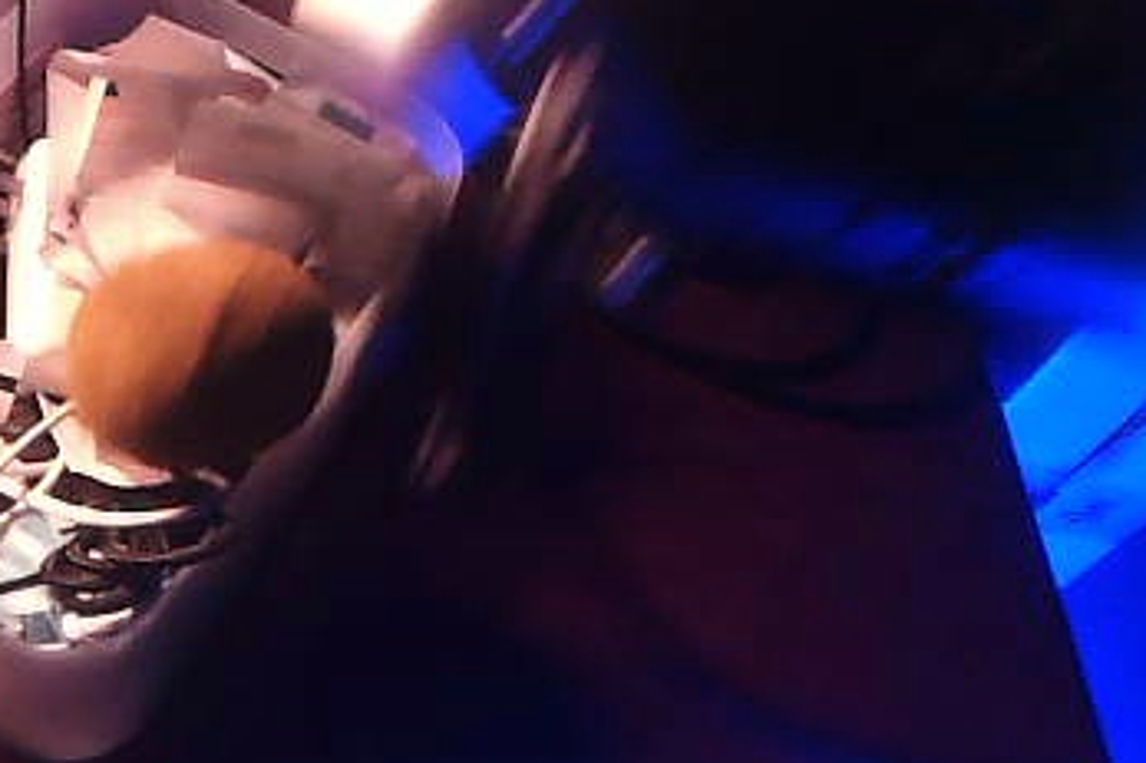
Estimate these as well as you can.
will need to grip the kiwi, how wide is it
Measure in cm.
6.4 centimeters

What's the camera's distance to the kiwi? Measure in cm.
36.3 centimeters

